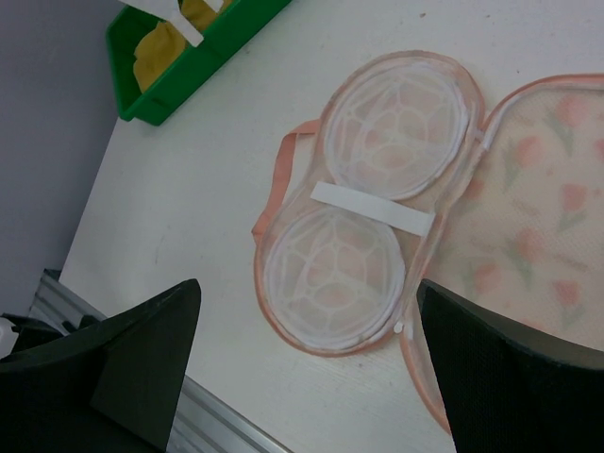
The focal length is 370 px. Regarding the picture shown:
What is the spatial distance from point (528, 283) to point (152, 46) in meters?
0.664

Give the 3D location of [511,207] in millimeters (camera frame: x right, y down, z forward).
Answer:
(176, -22, 320)

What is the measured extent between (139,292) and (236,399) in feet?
0.803

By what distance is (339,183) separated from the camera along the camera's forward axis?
407mm

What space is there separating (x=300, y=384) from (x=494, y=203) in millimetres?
262

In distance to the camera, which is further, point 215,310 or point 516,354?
point 215,310

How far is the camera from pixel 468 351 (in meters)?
0.100

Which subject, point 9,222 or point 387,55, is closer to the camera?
point 387,55

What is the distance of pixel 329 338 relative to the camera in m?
0.362

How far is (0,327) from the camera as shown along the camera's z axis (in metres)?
0.416

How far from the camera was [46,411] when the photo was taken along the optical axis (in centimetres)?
6.3

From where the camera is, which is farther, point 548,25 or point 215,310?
point 215,310

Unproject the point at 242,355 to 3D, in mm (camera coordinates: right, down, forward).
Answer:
(-79, 145, 436)

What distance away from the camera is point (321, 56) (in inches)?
18.73

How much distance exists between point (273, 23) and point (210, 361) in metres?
0.479

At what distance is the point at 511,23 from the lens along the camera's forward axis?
1.167 feet

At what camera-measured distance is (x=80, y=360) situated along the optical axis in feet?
0.237

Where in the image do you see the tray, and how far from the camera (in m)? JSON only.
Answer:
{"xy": [203, 52], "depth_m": 0.540}
